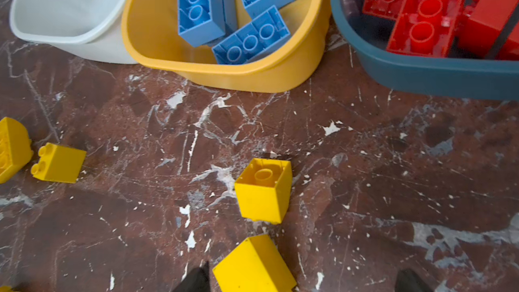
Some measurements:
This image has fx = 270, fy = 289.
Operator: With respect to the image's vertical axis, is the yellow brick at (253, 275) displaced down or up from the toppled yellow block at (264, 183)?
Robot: down
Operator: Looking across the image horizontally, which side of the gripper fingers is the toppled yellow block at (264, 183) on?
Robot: left
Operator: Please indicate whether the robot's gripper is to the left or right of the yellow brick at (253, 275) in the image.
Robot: right
